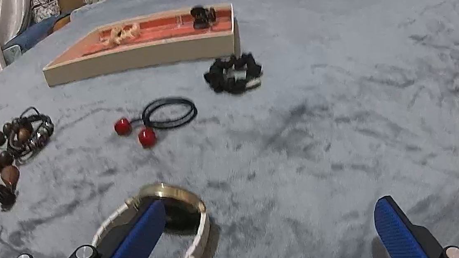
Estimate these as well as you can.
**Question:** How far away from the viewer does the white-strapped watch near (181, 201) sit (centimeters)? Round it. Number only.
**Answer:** 13

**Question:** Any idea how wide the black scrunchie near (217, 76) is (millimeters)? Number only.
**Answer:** 65

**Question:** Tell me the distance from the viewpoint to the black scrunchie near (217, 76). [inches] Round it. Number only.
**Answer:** 11

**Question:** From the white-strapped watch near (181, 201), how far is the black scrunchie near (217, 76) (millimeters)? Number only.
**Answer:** 169

